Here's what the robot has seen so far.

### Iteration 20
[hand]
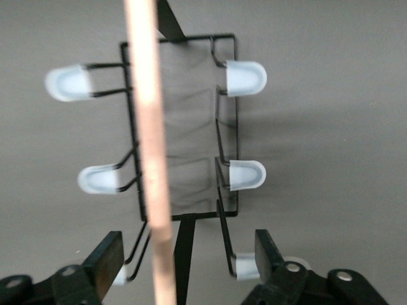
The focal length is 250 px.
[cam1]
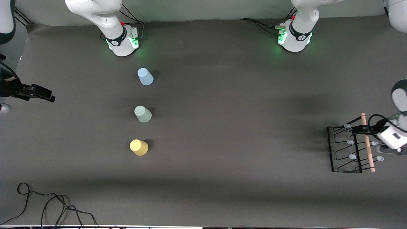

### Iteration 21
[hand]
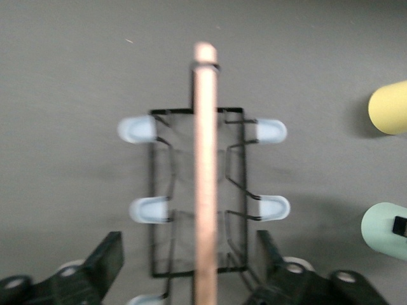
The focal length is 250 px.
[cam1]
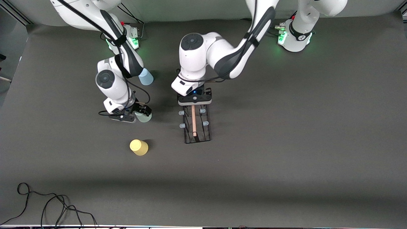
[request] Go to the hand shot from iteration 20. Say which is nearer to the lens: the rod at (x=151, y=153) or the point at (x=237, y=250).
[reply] the rod at (x=151, y=153)
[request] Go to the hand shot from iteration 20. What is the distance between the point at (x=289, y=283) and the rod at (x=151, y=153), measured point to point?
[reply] approximately 8.5cm
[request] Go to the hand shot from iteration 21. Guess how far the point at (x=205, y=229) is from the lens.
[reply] approximately 20.9cm
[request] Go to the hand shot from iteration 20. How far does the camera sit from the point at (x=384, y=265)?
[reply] approximately 36.3cm
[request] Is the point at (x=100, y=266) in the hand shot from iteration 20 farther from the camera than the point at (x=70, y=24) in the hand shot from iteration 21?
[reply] no
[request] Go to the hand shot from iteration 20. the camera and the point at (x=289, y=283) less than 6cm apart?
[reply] no
